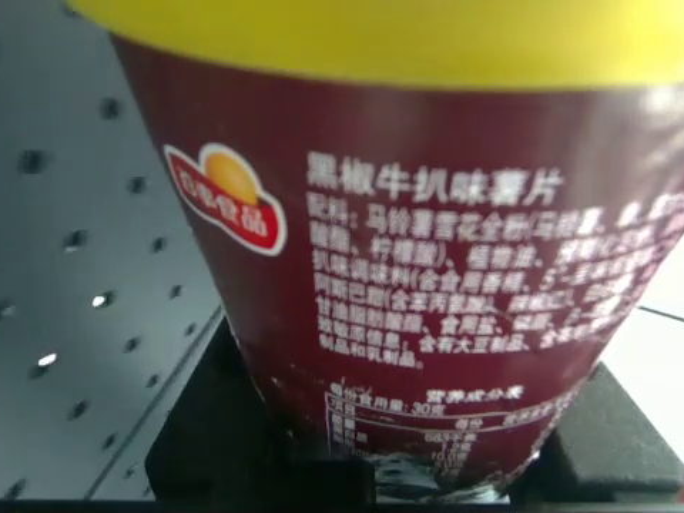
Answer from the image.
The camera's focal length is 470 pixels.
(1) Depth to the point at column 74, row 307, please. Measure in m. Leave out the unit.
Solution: 0.122
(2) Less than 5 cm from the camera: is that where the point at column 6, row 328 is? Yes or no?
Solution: no
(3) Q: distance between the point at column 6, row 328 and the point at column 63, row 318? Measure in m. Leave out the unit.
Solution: 0.016
